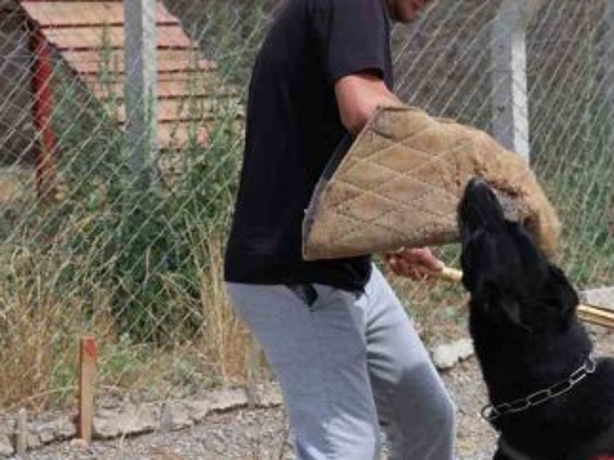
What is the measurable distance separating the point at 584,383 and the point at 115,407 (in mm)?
3184

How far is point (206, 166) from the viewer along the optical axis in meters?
7.75

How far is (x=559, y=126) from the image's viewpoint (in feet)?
30.4

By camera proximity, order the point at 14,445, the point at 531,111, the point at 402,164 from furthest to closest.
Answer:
the point at 531,111 → the point at 14,445 → the point at 402,164

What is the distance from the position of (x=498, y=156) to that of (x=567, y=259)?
4307mm

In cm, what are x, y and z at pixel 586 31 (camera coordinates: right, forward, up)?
(148, 1044, 106)

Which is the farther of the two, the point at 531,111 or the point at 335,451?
the point at 531,111

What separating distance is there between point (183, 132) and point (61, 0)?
186 centimetres

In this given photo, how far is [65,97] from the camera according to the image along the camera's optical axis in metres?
8.04

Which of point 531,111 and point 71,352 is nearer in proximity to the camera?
point 71,352

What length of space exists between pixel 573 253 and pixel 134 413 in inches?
93.9

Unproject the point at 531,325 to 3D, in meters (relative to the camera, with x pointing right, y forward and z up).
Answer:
(0.48, 4.19, -0.20)

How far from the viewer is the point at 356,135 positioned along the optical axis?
4.06 metres

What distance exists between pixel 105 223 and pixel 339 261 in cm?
351

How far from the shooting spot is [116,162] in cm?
777

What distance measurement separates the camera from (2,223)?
768 centimetres

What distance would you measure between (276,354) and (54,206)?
349cm

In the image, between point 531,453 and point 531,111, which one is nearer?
point 531,453

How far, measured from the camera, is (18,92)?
497 inches

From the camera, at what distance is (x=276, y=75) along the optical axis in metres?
4.24

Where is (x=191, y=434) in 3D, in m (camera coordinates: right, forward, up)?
(-0.41, 7.13, -0.73)

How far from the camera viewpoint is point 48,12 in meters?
9.37

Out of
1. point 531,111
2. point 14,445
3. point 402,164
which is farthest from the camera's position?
point 531,111
